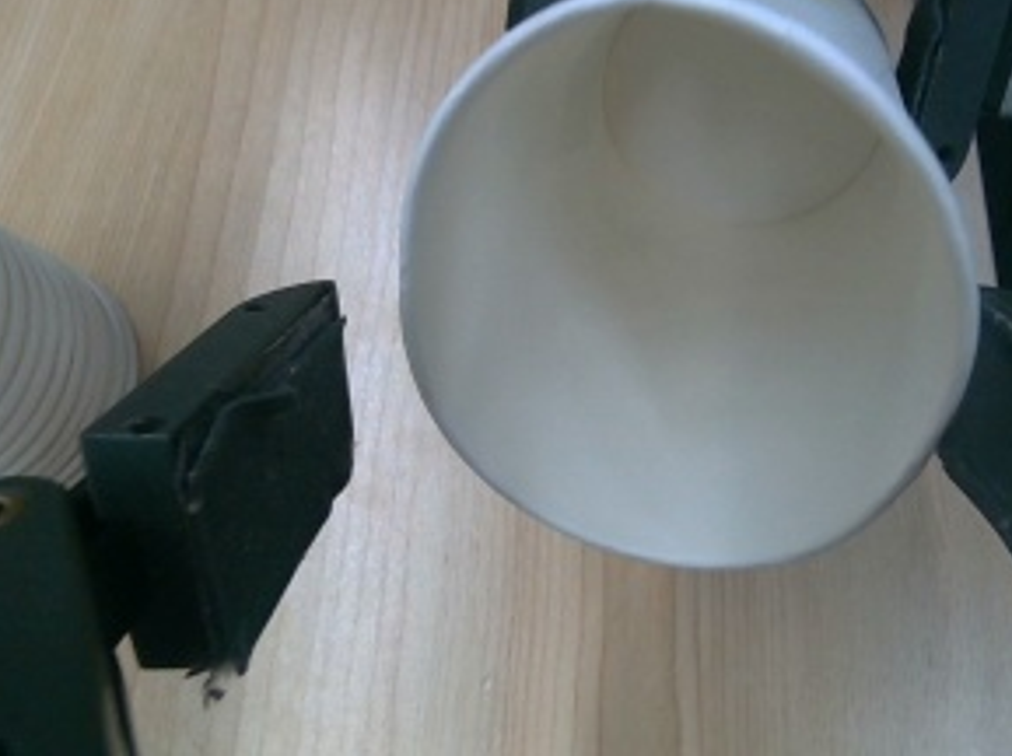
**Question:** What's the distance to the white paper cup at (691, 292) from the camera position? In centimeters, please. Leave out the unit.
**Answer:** 12.1

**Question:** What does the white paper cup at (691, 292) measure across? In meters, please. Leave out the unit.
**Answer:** 0.059

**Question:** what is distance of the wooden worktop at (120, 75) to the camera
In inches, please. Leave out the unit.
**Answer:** 9.3

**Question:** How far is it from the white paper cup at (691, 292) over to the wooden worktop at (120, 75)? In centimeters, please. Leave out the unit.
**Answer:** 21.5

